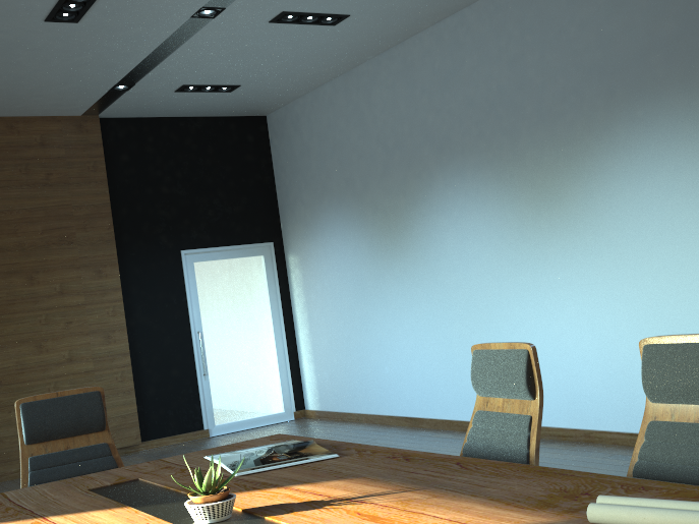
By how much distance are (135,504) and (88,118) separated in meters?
7.56

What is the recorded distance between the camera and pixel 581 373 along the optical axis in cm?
714

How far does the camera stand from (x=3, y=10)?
6342 mm

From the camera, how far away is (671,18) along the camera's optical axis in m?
6.21

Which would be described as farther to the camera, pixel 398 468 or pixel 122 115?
pixel 122 115

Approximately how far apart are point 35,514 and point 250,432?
7.34 metres

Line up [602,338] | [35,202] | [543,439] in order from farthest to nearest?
[35,202] > [543,439] > [602,338]

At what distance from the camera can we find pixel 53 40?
7.13 metres

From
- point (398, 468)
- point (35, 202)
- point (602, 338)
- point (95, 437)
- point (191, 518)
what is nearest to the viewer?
point (191, 518)

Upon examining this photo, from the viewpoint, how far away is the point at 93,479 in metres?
3.43

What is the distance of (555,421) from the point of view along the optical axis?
24.3ft

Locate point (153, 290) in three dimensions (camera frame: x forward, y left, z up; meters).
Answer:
(10.02, 2.21, -0.32)

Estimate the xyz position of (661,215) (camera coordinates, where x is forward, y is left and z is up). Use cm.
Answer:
(640, -217, 32)

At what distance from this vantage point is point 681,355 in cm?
274

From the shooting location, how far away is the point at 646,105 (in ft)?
21.1

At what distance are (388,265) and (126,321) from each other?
2.98 metres

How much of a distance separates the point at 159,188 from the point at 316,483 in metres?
7.81

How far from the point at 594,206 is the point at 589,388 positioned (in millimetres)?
1414

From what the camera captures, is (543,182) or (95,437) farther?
(543,182)

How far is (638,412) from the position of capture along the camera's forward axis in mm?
6707

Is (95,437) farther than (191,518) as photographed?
Yes

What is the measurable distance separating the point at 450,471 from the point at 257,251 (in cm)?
818

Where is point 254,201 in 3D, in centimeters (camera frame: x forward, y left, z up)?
(1083, 114, 72)
